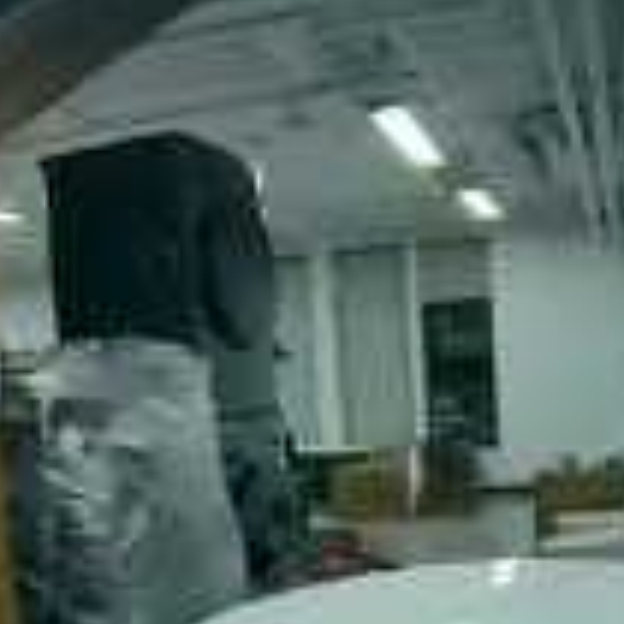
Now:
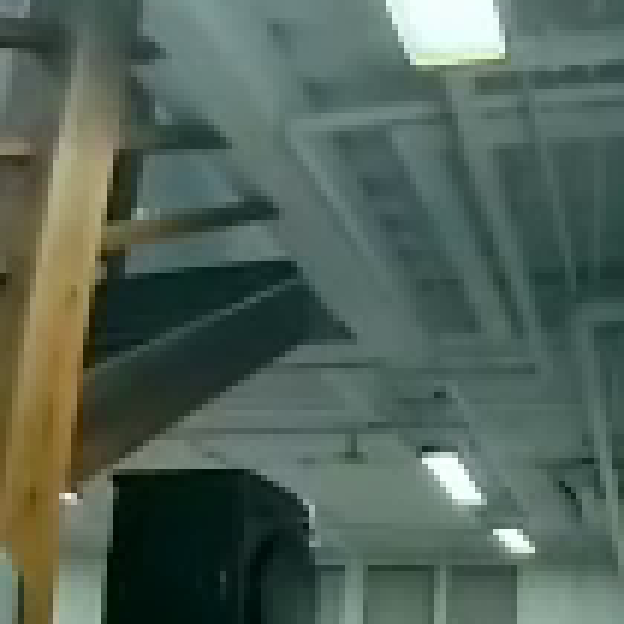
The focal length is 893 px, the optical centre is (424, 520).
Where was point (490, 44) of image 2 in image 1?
out of view
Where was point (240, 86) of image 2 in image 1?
out of view
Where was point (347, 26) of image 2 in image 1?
out of view
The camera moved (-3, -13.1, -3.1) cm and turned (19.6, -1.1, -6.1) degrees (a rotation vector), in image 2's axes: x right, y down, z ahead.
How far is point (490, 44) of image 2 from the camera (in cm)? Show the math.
In image 1: out of view, so can't triangulate
Estimated depth: about 136.0 cm
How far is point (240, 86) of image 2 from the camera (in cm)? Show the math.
In image 1: out of view, so can't triangulate
Estimated depth: about 162.0 cm
